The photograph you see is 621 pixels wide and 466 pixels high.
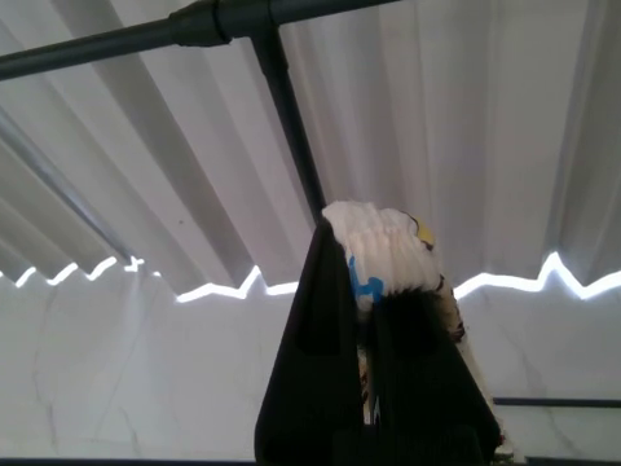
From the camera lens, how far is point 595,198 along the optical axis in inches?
40.56

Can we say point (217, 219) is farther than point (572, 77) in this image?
Yes

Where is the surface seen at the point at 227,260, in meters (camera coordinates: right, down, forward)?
(-0.285, 0.096, 1.449)

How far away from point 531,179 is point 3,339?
192.5 cm

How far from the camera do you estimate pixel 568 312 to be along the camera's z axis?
1211 millimetres

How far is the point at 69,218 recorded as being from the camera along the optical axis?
1535mm

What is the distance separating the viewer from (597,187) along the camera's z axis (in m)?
1.007

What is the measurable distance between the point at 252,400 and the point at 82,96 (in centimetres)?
94.6

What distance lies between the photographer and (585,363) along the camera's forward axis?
1.124 m

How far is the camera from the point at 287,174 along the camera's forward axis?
1.104 metres

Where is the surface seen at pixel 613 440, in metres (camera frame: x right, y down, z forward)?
(0.736, 0.504, 1.005)

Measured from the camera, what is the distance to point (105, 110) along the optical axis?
3.289 feet

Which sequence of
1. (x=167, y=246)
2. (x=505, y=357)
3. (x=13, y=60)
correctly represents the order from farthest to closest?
(x=167, y=246), (x=505, y=357), (x=13, y=60)

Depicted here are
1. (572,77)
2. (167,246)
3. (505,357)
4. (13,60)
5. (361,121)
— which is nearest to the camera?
(13,60)

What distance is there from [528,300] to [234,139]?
0.973 m

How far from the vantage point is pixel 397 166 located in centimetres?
106.8

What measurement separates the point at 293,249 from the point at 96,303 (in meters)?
0.864

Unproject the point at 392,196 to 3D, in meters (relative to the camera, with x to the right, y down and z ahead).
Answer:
(0.222, -0.099, 1.137)

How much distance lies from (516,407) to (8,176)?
169.3cm

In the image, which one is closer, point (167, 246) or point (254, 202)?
point (254, 202)

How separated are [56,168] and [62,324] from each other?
703 mm

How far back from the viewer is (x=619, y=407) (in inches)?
41.01

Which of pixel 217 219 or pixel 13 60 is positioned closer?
pixel 13 60
